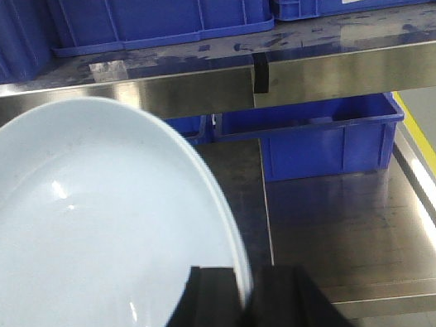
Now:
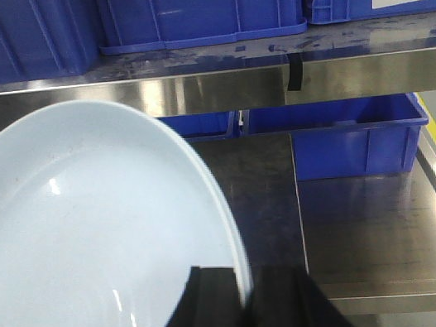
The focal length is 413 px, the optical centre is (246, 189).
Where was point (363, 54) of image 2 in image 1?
[333, 52]
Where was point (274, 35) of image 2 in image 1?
[240, 32]
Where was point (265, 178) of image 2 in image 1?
[233, 189]
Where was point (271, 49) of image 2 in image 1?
[237, 48]
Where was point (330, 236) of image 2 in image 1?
[308, 238]
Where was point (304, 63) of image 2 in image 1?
[270, 64]
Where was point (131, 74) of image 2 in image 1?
[84, 79]
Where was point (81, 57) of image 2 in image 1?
[30, 61]
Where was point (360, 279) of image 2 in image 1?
[339, 283]
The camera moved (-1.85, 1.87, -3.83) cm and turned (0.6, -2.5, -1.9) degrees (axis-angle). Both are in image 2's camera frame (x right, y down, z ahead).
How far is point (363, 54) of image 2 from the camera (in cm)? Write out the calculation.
In image 1: (333, 52)
Lens distortion: small
With the camera's turn undone = (333, 52) rotated by (-0.6, 2.5, 1.9) degrees = (356, 59)
Disparity in x = 356 - 363 = -7 px, too small to triangulate
Estimated depth: about 54.4 cm
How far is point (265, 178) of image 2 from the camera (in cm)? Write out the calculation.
In image 1: (233, 189)
Lens distortion: small
With the camera's turn undone = (233, 189) rotated by (-0.6, 2.5, 1.9) degrees = (251, 193)
Disparity in y = 193 - 178 = 15 px
Pixels from centre = 193 - 189 = 4 px
Depth = (focal length * move down - pixels from centre * move ahead) / disparity = (413 * 1.87 - 4 * (-3.83)) / 15 = (772.31 - (-15.32)) / 15 = 787.63 / 15 = 52.5 cm
